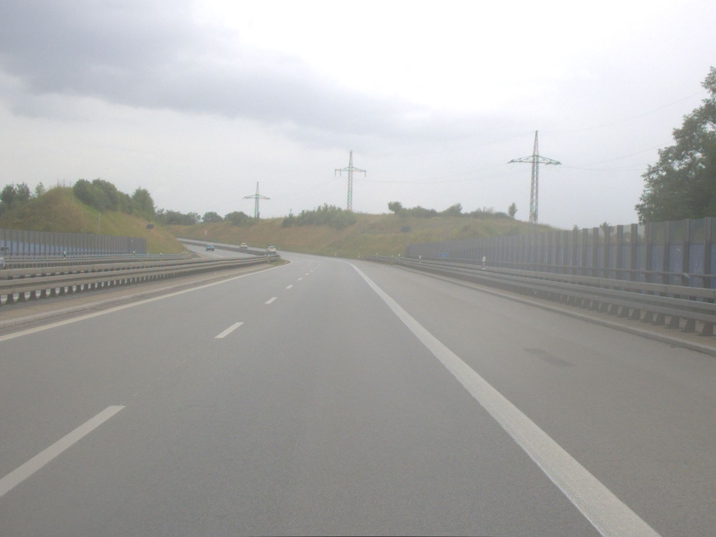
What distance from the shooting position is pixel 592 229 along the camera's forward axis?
49.4 meters

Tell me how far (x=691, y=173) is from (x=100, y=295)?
1852cm

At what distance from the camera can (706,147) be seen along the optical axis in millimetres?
46627

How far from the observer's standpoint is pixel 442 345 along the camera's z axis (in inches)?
974

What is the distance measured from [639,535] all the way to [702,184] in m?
40.6

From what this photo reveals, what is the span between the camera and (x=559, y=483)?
10109mm

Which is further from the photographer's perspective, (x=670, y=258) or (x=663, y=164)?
(x=663, y=164)

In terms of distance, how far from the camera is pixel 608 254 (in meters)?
45.4

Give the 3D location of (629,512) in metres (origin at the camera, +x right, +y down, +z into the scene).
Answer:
(1.59, 1.42, 9.00)

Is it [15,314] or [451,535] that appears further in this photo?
[15,314]

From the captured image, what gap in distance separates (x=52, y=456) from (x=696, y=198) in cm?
3531

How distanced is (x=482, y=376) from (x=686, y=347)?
6990mm

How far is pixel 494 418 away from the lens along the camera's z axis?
1395 cm

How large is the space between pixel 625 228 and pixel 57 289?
15914 millimetres

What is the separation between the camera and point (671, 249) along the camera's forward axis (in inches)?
1456

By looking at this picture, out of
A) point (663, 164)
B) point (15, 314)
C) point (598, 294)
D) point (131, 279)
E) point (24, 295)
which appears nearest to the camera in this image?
point (15, 314)

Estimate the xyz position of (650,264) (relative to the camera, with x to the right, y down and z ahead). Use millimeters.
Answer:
(7528, -104, 39427)

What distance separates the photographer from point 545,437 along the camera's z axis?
41.2 ft

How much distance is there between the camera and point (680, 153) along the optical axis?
48607 millimetres

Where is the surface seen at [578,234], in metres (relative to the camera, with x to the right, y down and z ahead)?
(7.40, -1.13, 51.41)

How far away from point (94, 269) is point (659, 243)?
16.8m

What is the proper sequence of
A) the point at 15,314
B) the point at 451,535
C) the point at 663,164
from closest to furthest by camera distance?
the point at 451,535 < the point at 15,314 < the point at 663,164
